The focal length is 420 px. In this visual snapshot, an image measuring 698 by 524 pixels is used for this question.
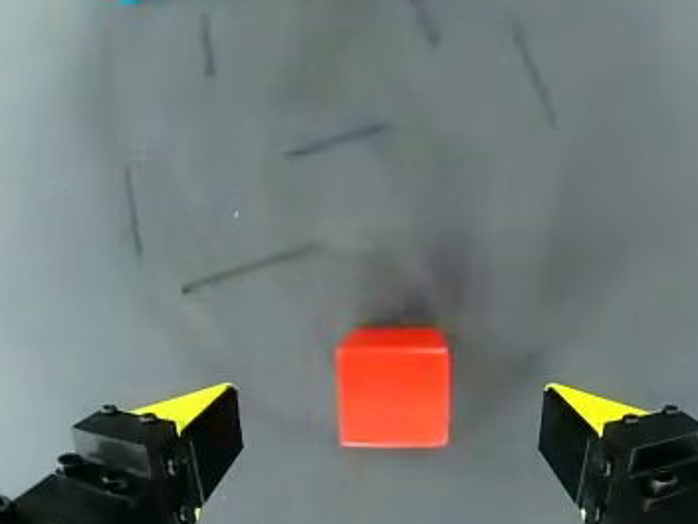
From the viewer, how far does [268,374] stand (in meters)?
0.147

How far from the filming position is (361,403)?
0.364 feet

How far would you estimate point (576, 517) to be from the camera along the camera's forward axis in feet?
0.434

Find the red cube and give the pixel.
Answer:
[395,388]

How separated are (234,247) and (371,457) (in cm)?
9.1

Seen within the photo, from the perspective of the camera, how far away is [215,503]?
0.510 ft

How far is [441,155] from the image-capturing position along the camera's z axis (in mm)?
135

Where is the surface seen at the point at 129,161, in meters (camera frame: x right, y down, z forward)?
(-0.092, -0.040, 0.153)

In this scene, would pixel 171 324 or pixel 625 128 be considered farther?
pixel 171 324

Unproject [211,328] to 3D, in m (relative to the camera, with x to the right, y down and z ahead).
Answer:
(-0.052, 0.025, 0.150)

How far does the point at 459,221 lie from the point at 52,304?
0.608 feet

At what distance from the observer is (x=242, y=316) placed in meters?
0.148

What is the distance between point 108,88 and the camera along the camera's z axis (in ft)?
0.507

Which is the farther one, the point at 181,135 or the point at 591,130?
the point at 181,135

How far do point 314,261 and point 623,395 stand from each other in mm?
126

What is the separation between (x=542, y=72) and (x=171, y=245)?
152 millimetres

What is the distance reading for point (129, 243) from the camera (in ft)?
0.507
